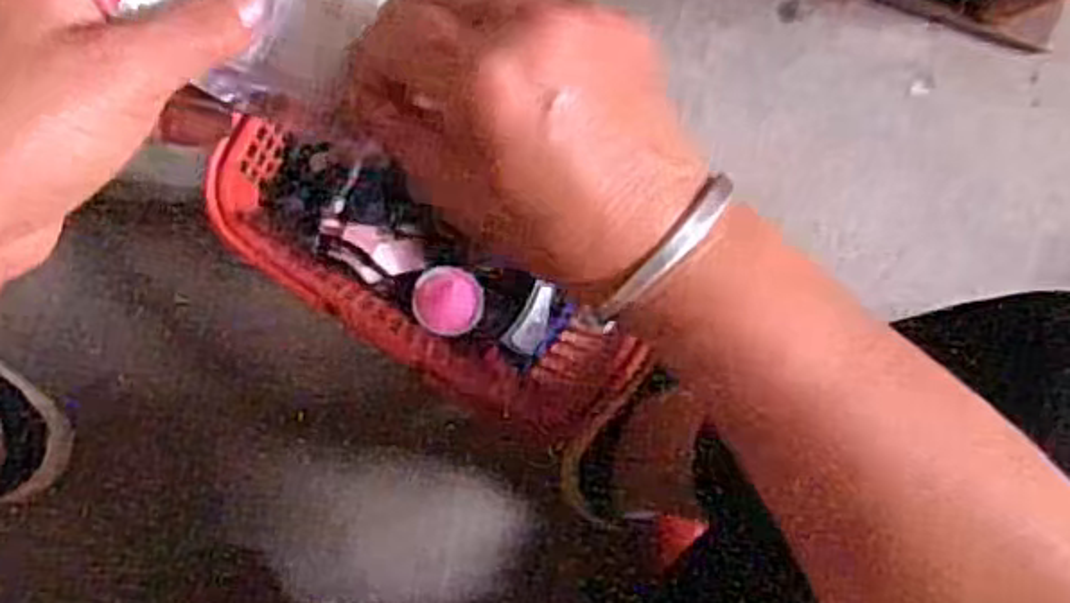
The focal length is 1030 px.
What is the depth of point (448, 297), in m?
0.700
